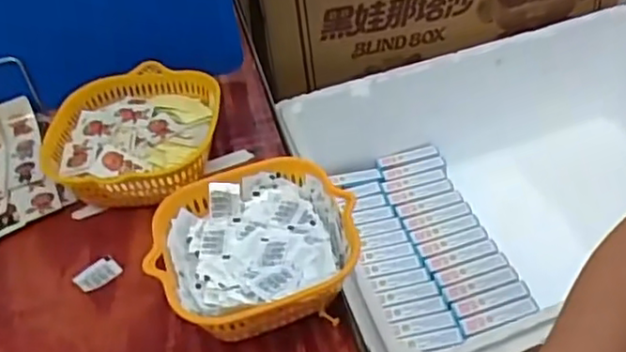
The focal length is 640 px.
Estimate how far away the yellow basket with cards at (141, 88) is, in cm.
58.7
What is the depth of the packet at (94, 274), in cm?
51.7
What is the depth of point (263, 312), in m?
0.451
